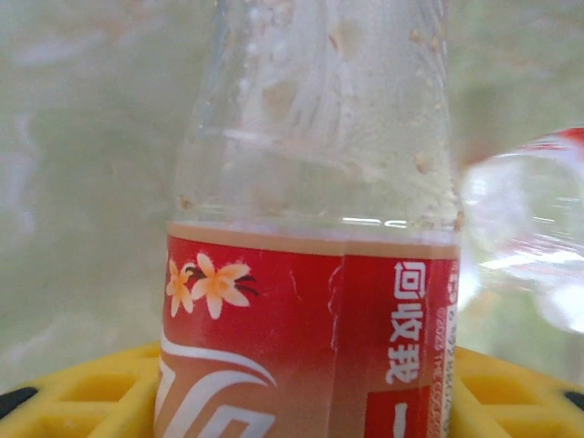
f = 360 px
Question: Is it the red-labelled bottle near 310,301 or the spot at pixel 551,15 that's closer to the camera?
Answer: the red-labelled bottle near 310,301

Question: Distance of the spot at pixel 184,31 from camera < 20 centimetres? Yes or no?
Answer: yes

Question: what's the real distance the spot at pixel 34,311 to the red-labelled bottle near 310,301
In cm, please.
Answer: 11 centimetres

